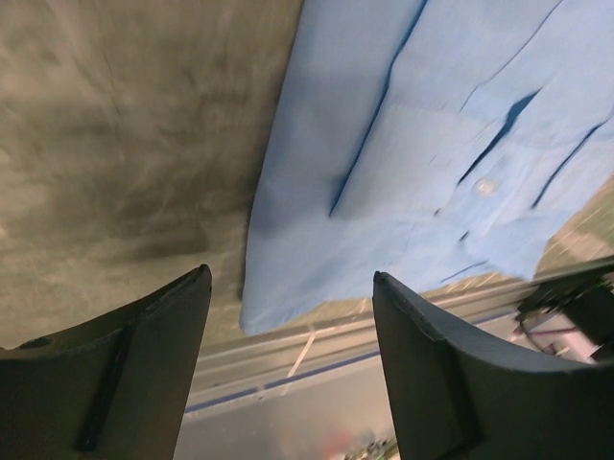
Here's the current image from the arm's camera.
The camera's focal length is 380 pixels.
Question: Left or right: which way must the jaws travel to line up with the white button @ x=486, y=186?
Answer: right

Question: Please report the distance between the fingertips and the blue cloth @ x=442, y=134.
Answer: 8.4 cm

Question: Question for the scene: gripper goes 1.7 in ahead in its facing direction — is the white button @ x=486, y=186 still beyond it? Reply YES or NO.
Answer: YES

